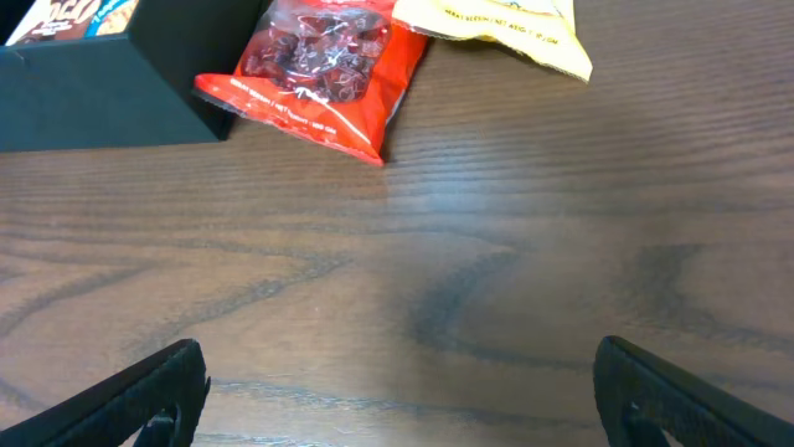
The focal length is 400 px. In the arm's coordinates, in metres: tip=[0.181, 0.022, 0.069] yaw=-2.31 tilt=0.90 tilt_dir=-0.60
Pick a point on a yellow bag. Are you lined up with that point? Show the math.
Yellow bag: pixel (527, 24)
Spot straight below the gripper: (426, 392)
Gap right in the picture ~ 0.060 m
Gap up in the picture ~ 0.174 m
Picture right, in the arm's axes = (cos(yaw), sin(yaw)) = (cos(-2.31), sin(-2.31)) = (-0.674, -0.739)
Picture up, in the arm's axes = (-sin(yaw), cos(yaw)) = (0.739, -0.674)
Move = gap right * picture right + gap up * picture up = 0.060 * (-0.674, -0.739) + 0.174 * (0.739, -0.674) = (0.088, -0.162) m
Target = tip + move = (0.181, 0.022) + (0.088, -0.162) = (0.269, -0.140) m
Length of the move = sqrt(0.088**2 + (-0.162)**2) = 0.184 m
Lined up (within 0.02 m)? 0.184 >= 0.02, so no
